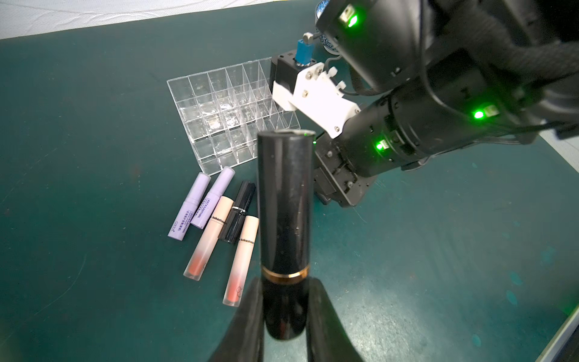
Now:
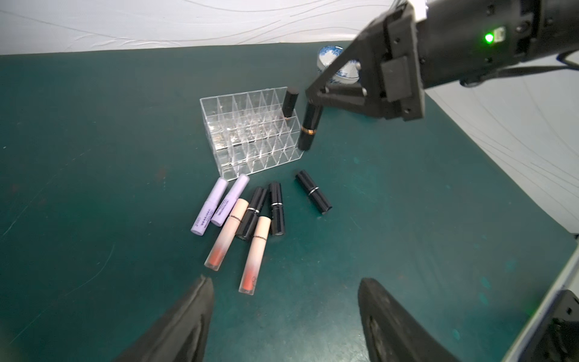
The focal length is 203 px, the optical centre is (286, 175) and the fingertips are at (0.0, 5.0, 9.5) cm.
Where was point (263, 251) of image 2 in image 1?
[250, 257]
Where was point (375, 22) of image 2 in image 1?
out of view
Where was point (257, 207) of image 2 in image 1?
[242, 206]
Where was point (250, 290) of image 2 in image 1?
[235, 301]
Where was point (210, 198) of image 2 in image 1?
[189, 198]
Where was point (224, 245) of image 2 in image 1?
[205, 252]
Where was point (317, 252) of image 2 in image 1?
[314, 252]
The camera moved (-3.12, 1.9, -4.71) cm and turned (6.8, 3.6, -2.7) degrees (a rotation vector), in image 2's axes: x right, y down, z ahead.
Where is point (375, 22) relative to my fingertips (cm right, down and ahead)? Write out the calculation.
Same point in image 1: out of view, so can't triangulate
Estimated depth ~ 14.5 cm
Right of the camera ~ 6.4 cm
Down from the camera ~ -10.2 cm
Offset = (right, down, depth) - fingertips = (6.4, -10.2, 14.5) - (0.0, 5.0, 9.5) = (6.4, -15.2, 5.0) cm
Would the fingertips close on that exact spot? no
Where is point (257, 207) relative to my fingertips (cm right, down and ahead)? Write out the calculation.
Same point in image 1: (242, 206)
Lens distortion: small
Without the rotation = (242, 206) rotated by (-6.8, -3.6, 2.7) degrees = (225, 229)
Parallax in x = 225 - 257 = -32 px
Pixels from centre = 225 - 286 = -61 px
Depth = (focal length * move right - pixels from centre * move ahead) / parallax = (203 * (-3.12) - (-61) * (-4.71)) / (-32) = (-633.36 - 287.31) / (-32) = -920.67 / (-32) = 28.8 cm
Right of the camera = (x - centre x) * depth / focal length = (257 - 286) * 28.8 / 203 = -4.1 cm
Down from the camera = (y - centre y) * depth / focal length = (207 - 175) * 28.8 / 203 = 4.5 cm
Offset = (right, down, depth) - fingertips = (-4.1, 4.5, 28.8) - (0.0, 5.0, 9.5) = (-4.1, -0.5, 19.3) cm
Would the fingertips close on that exact spot? no
